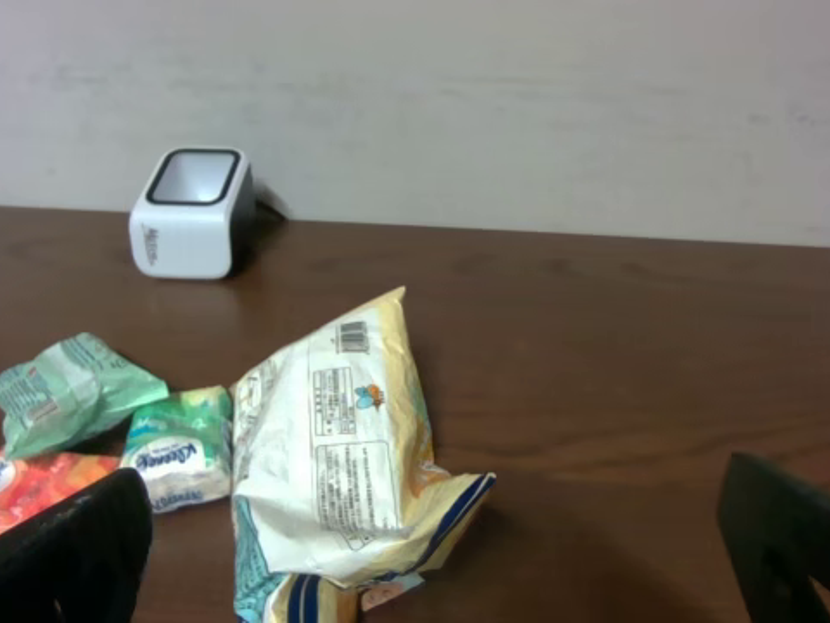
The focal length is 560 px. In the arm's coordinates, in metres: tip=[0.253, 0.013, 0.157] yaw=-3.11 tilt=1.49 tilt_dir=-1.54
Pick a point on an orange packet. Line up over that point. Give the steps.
Orange packet: pixel (14, 487)
Where the gripper would land: below the image
Offset right in the image ≈ -0.193 m
Offset up in the image ≈ 0.123 m
Image right, in the arm's axes = (cos(yaw), sin(yaw)) = (cos(-3.11), sin(-3.11)) = (-1.000, -0.032)
Image up, in the arm's axes = (-sin(yaw), cos(yaw)) = (0.032, -1.000)
Move = offset right * image right + offset up * image up = -0.193 * (-1.000, -0.032) + 0.123 * (0.032, -1.000) = (0.197, -0.117) m
New position = tip + move = (0.253, 0.013) + (0.197, -0.117) = (0.450, -0.104) m
Distance to move = sqrt(0.197^2 + (-0.117)^2) = 0.229 m
Lined up before moving (within 0.02 m)? 0.229 >= 0.02, so no
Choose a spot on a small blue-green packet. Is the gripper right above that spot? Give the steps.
Small blue-green packet: pixel (68, 395)
Where the gripper would land: below the image
Offset right in the image ≈ -0.191 m
Offset up in the image ≈ 0.173 m
Image right, in the arm's axes = (cos(yaw), sin(yaw)) = (cos(-3.11), sin(-3.11)) = (-1.000, -0.032)
Image up, in the arm's axes = (-sin(yaw), cos(yaw)) = (0.032, -1.000)
Move = offset right * image right + offset up * image up = -0.191 * (-1.000, -0.032) + 0.173 * (0.032, -1.000) = (0.197, -0.167) m
New position = tip + move = (0.253, 0.013) + (0.197, -0.167) = (0.450, -0.154) m
Distance to move = sqrt(0.197^2 + (-0.167)^2) = 0.258 m
Lined up (within 0.02 m)? 0.258 >= 0.02, so no
